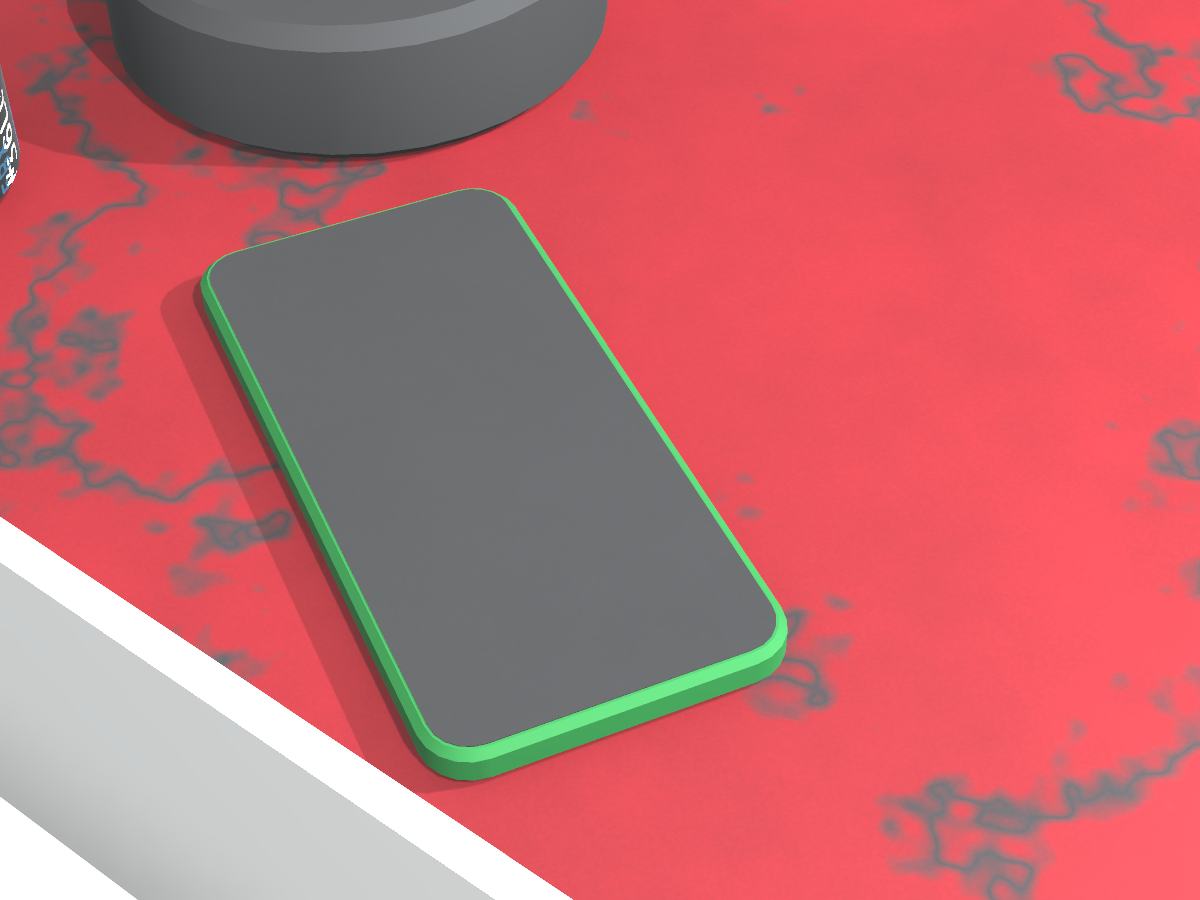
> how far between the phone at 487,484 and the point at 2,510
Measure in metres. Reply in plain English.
Straight-line distance, the phone at 487,484 to the point at 2,510: 0.092 m.
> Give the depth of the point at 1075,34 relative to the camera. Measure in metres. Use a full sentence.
In camera coordinates, the point at 1075,34 has a depth of 0.526 m.
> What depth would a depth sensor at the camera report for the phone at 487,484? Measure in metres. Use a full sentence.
The estimated depth of the phone at 487,484 from the camera is 0.410 m.
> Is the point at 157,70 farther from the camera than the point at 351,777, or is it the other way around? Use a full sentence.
From the camera's viewpoint, the farther of the point at 157,70 and the point at 351,777 is the point at 157,70.
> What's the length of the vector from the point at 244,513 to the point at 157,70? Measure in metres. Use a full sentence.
The straight-line distance between the point at 244,513 and the point at 157,70 is 0.126 m.
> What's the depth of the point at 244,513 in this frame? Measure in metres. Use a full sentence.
Looking through the camera, the point at 244,513 is about 0.416 m away.
